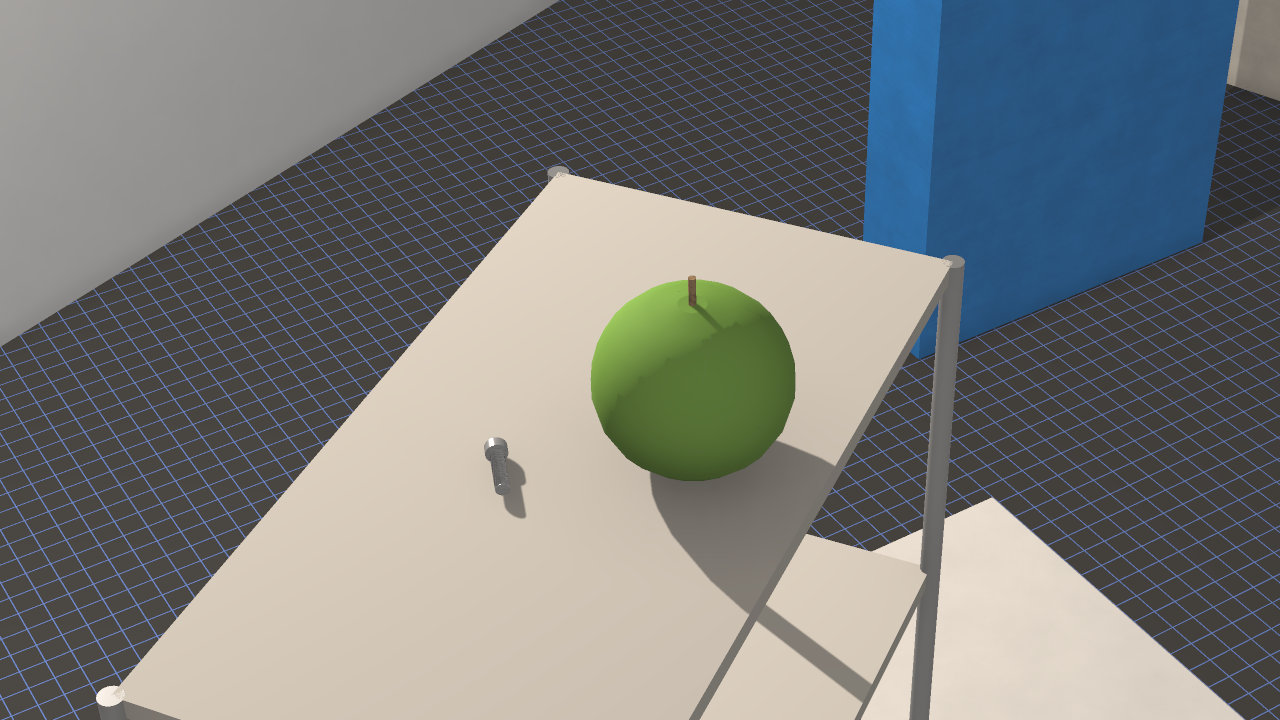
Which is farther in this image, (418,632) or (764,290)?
(764,290)

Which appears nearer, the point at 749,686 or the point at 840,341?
the point at 840,341

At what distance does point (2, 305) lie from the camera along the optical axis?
10.716 ft

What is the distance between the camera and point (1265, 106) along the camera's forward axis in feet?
12.25

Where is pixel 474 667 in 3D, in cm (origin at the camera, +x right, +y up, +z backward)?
(-4.9, -9.2, -68.3)

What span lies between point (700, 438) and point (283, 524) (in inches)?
5.44

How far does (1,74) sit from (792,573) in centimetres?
241.1

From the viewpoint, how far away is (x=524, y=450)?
30.01 inches

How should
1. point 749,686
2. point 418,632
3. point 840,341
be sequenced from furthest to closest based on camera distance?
point 749,686, point 840,341, point 418,632

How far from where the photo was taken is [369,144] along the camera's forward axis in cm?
370.3

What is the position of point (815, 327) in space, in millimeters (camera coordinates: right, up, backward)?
(62, 12, -813)

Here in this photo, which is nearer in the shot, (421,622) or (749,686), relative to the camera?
(421,622)

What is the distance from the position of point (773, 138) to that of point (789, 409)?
298.6 cm

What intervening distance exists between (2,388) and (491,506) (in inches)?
102.98

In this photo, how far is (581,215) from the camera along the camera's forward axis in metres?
0.87

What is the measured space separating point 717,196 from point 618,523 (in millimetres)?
2847

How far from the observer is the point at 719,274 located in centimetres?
84.0

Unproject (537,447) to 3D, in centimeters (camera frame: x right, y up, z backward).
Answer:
(-3.4, -2.9, -76.3)

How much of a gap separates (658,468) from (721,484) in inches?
1.14

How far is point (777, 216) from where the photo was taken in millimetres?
3513

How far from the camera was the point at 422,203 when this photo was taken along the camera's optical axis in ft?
11.69

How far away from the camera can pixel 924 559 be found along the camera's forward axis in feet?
3.05

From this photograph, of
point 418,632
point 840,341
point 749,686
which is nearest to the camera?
point 418,632
